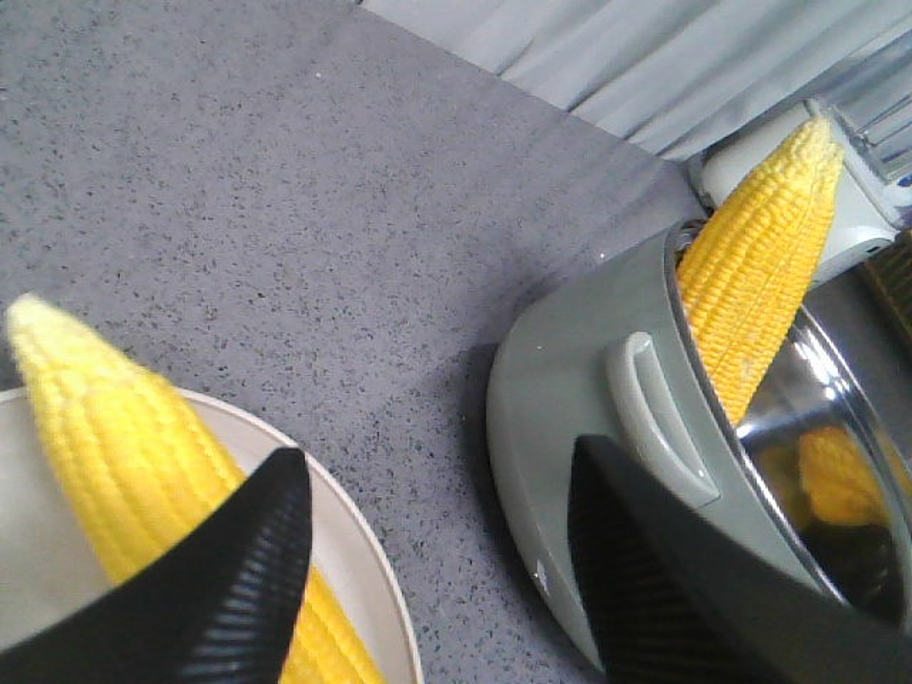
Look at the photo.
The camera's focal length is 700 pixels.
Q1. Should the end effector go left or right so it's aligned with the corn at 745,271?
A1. Right

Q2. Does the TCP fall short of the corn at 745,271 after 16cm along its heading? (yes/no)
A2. Yes

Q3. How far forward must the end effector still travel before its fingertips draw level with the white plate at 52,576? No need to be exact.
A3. 7cm

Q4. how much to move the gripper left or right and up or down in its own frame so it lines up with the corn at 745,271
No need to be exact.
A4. Right by 15cm, then down by 3cm

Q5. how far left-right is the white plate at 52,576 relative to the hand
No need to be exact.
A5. Left by 11cm

